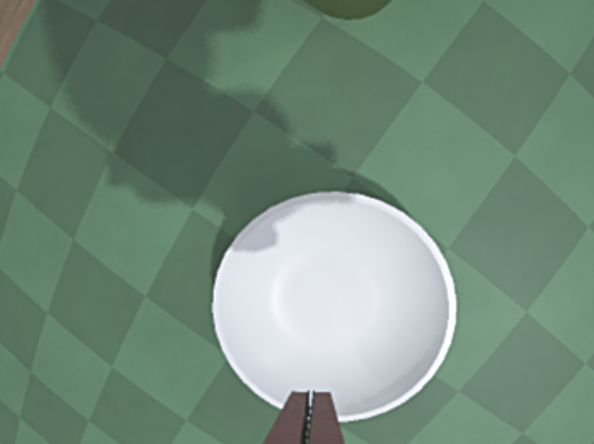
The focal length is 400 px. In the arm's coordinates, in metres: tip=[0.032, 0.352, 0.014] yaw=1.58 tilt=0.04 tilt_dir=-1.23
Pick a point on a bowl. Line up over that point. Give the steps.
Bowl: pixel (335, 303)
Where the gripper would land: (329, 302)
Error right in the image ≈ 0.003 m
Error up in the image ≈ -0.001 m
Image right, in the arm's axes = (cos(yaw), sin(yaw)) = (cos(1.58), sin(1.58)) = (-0.009, 1.000)
Image up, in the arm's axes = (-sin(yaw), cos(yaw)) = (-1.000, -0.009)
Move = error right × image right + error up × image up = 0.003 × (-0.009, 1.000) + (-0.001) × (-1.000, -0.009) = (0.001, 0.003) m
Goal = tip + move = (0.032, 0.352) + (0.001, 0.003) = (0.033, 0.355) m
Length of the move = √(0.001² + 0.003²) = 0.003 m
Already lined up (within 0.02 m)? 0.003 < 0.02, so yes
